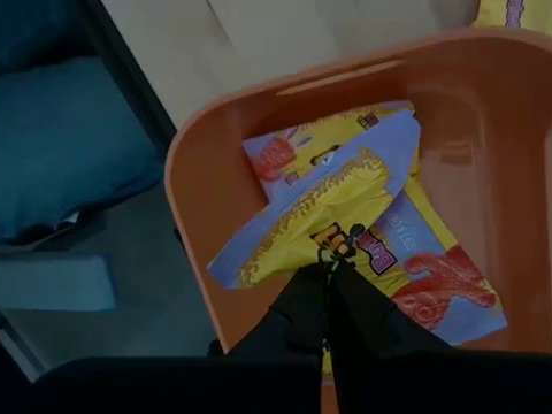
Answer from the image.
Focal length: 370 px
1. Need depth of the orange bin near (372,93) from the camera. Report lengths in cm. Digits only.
17.0
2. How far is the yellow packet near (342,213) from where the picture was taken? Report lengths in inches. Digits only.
4.0
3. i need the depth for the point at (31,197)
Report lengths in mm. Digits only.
526
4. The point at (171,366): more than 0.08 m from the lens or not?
nope
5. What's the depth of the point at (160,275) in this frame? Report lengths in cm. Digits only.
120.7
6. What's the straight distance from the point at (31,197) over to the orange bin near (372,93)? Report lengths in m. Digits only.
0.527
